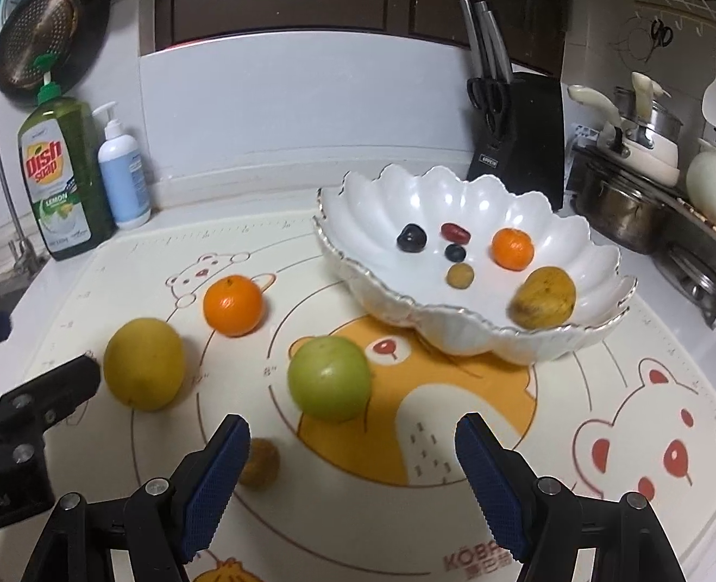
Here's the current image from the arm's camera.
Q: need distance the surface at 464,562 to the surface at 225,97
[a] 0.548 m
[b] 0.834 m
[c] 0.360 m
A: a
Q: need distance the white bowl at pixel 402,204 to the surface at 284,142
[a] 0.221 m
[b] 0.434 m
A: a
Q: need distance the mat at pixel 456,579 to the surface at 623,349
[a] 0.262 m
[b] 0.500 m
A: a
